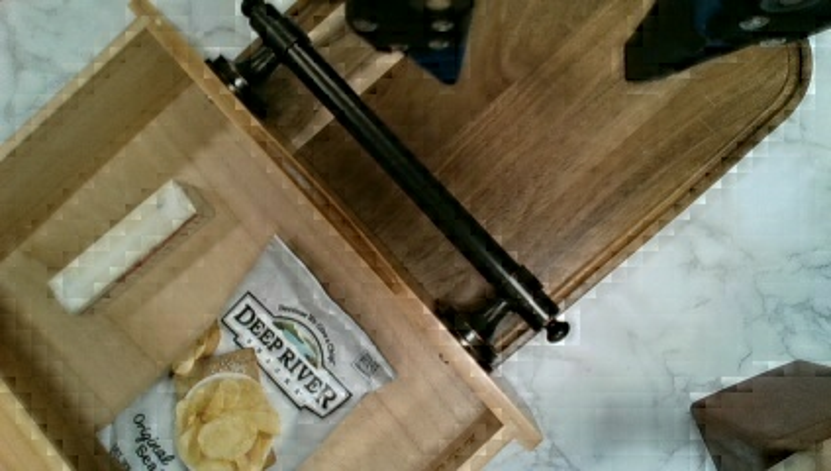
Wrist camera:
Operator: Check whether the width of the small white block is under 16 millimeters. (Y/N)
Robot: N
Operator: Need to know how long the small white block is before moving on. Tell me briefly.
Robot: Roughly 112 millimeters at its longest.
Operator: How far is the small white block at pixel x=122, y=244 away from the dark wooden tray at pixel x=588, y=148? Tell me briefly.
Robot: Looks like 335 millimeters.
